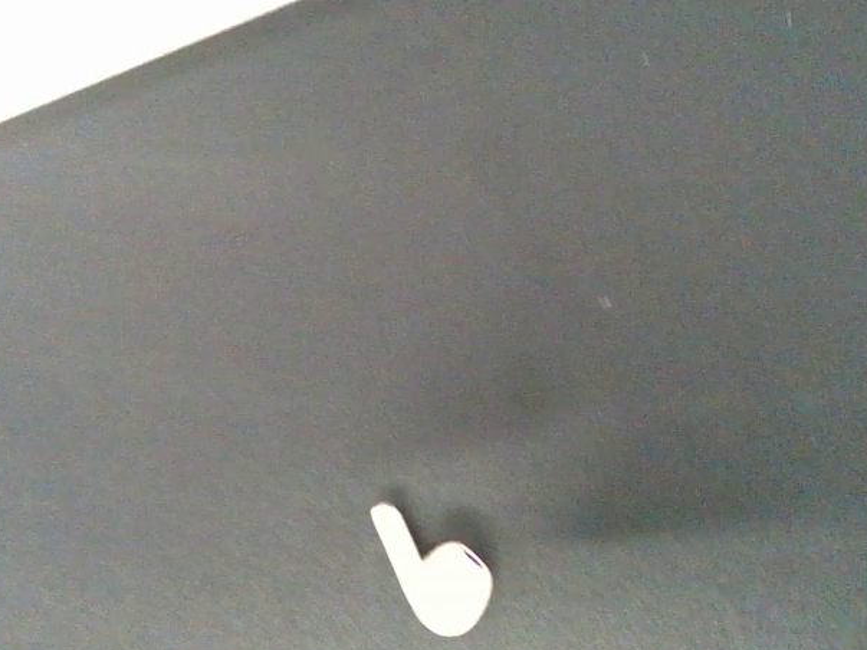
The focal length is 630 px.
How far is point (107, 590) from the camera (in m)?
0.18
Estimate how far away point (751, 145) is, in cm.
14.1
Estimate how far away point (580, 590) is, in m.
0.14
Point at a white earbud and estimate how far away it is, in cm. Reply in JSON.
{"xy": [446, 575], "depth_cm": 14.7}
